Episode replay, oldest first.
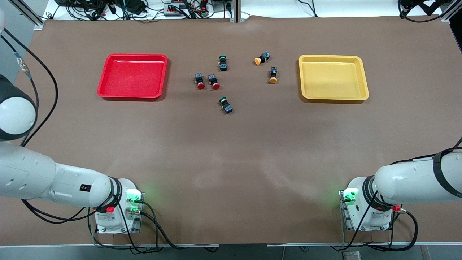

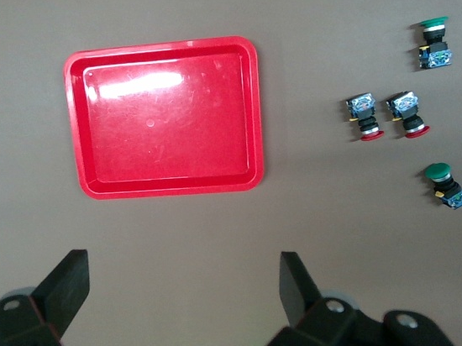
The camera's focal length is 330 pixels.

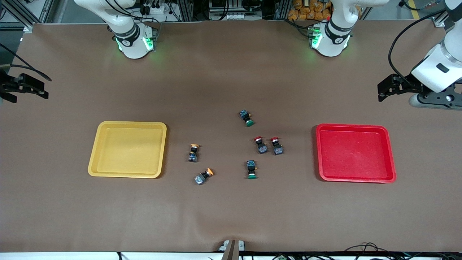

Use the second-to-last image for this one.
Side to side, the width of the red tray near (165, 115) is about 33 centimeters.
